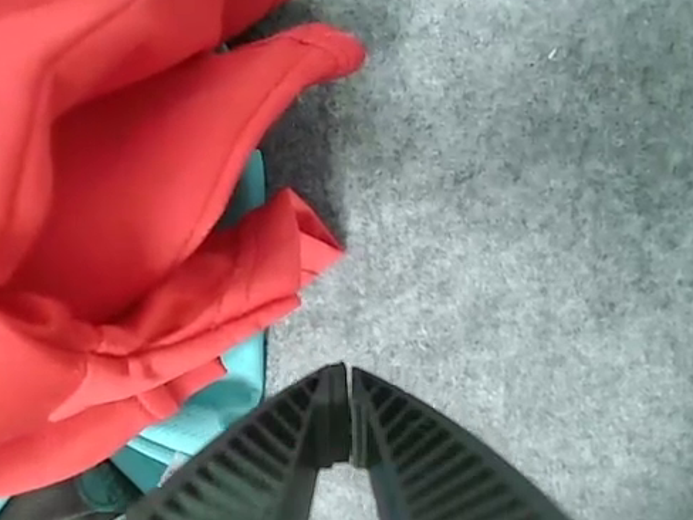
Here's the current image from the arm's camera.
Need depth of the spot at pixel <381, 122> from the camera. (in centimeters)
22.1 cm

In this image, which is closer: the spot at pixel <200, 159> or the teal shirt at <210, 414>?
the spot at pixel <200, 159>

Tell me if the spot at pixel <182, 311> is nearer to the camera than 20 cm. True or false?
true

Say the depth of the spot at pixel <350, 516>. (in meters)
0.237 m

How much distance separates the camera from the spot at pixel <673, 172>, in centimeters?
20.3 cm

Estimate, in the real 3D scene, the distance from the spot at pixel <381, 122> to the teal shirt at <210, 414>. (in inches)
4.5 in

